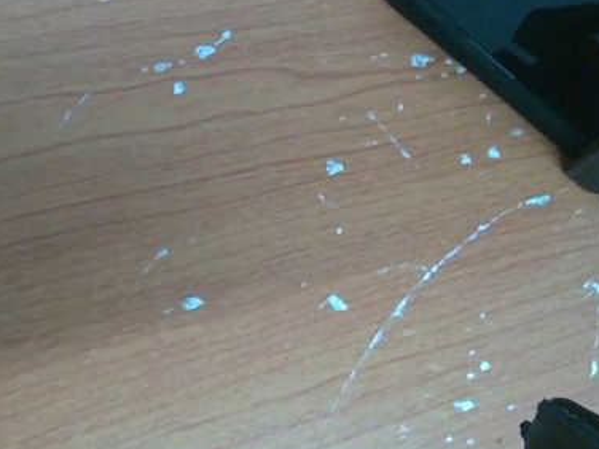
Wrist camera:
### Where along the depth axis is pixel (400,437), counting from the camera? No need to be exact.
Approx. 8 inches.

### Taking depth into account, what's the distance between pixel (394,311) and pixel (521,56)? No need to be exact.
Approx. 4 inches.

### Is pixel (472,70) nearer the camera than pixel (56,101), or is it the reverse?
Pixel (56,101).

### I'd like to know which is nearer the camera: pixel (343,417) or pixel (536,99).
Pixel (343,417).

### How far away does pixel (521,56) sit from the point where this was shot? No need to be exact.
Approx. 10 inches.

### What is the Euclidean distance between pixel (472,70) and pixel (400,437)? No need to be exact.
Approx. 5 inches.

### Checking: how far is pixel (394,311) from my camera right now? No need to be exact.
Approx. 9 inches.

